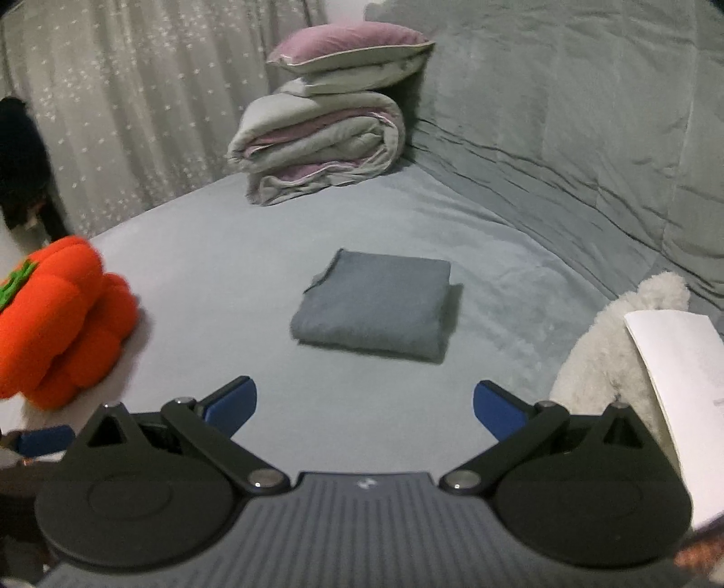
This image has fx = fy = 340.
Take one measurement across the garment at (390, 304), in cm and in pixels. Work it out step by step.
True size ≈ 20.6 cm
Edges: (303, 293), (454, 313)
Size in pixels = √((454 − 303)² + (313 − 293)²) = 152 px
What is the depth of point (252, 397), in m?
0.115
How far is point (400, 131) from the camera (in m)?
0.833
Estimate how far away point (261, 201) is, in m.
0.885
